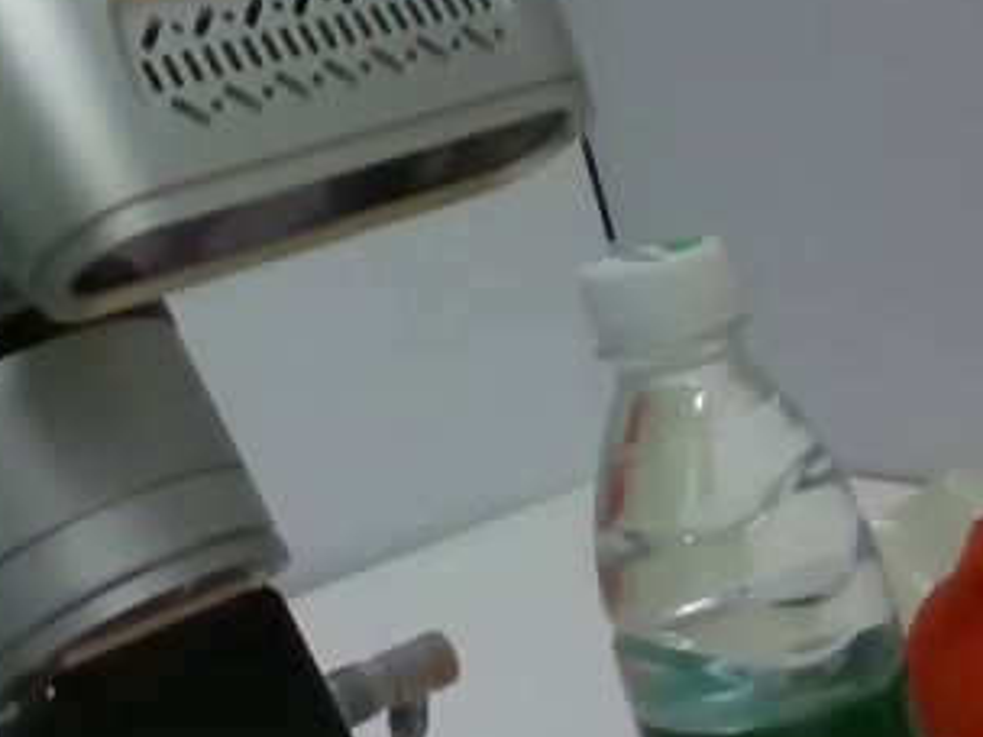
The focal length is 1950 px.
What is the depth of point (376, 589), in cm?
89.8
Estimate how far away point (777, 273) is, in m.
0.871
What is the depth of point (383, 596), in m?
0.883
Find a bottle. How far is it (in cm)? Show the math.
Location: (748, 596)
Edges: (618, 660), (891, 591)
Size in the image = √((891 − 618)² + (660 − 591)²) = 282 px
True size ≈ 5.9 cm
Depth = focal length × true size ÷ size in the image = 1950 × 5.9 ÷ 282 = 40.8 cm
